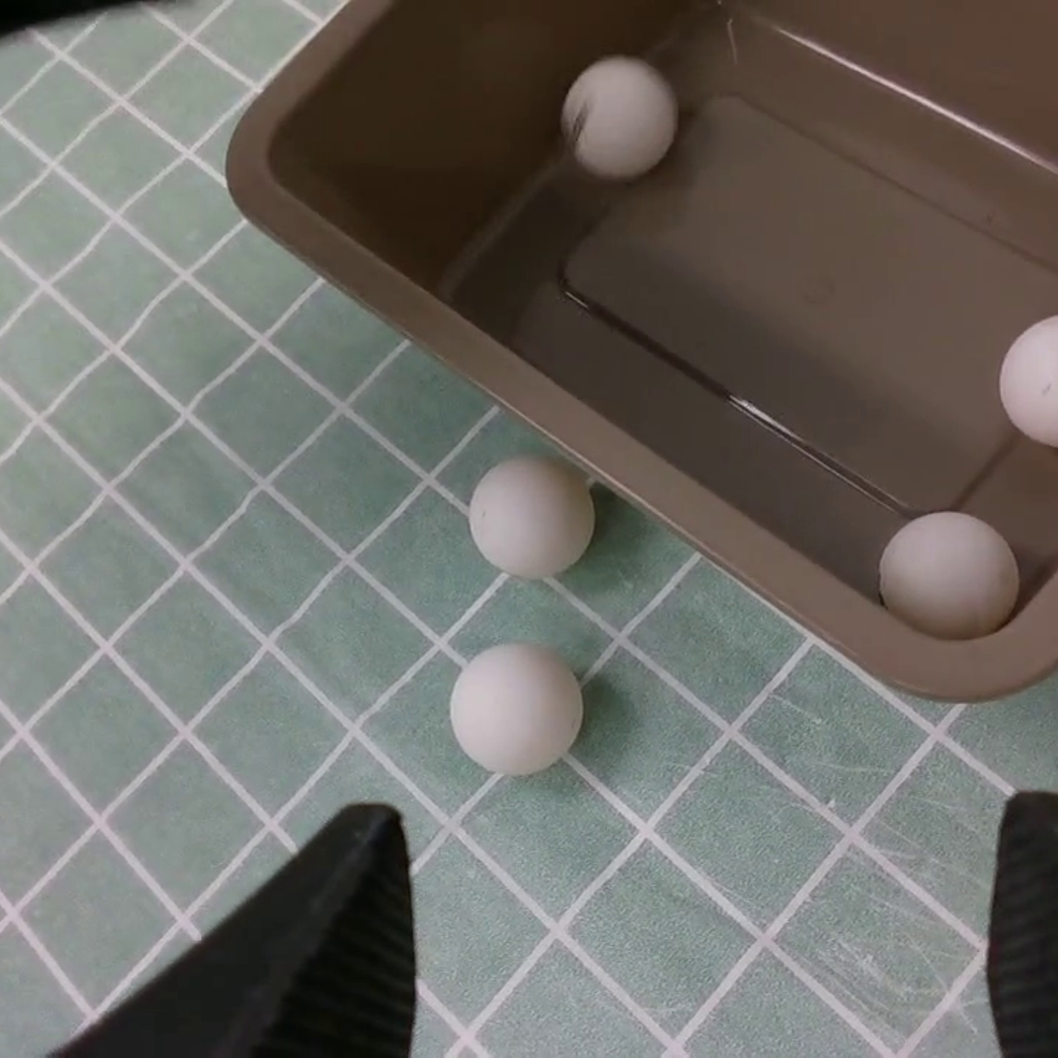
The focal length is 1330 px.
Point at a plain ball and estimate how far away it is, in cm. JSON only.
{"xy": [948, 563], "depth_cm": 37.4}
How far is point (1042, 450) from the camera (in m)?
0.417
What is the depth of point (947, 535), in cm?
37.9
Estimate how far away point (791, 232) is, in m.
0.467
